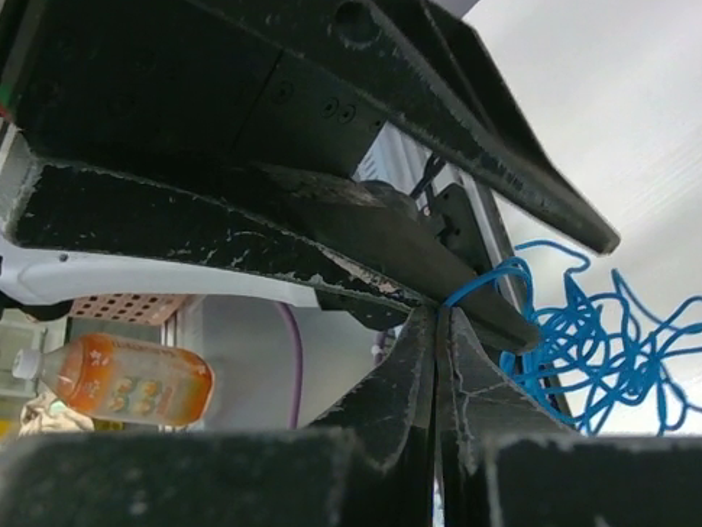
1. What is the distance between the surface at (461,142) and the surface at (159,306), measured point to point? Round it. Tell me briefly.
84cm or so.
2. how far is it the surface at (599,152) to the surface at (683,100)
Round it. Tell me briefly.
Best guess: 7cm.
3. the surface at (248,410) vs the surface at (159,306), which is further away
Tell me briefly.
Looks like the surface at (159,306).
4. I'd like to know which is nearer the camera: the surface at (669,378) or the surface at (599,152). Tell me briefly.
Pretty sure it's the surface at (669,378).
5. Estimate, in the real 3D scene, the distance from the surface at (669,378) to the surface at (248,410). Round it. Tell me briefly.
approx 49cm
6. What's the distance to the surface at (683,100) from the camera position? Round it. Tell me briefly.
Around 39cm.
